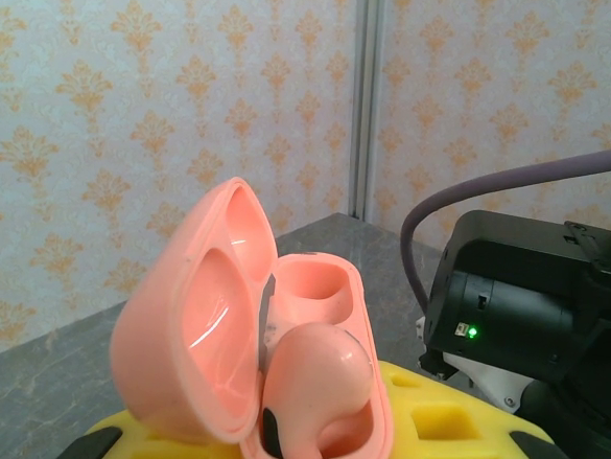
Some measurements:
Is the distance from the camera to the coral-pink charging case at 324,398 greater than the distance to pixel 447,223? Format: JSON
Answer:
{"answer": false}
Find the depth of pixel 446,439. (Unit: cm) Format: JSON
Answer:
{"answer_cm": 6.8}
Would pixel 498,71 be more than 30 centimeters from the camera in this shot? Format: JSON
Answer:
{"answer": true}
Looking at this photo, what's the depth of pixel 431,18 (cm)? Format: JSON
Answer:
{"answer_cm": 66.5}
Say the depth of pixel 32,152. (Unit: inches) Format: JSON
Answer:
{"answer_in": 17.6}
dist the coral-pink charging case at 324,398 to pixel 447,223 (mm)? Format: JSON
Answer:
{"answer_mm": 750}
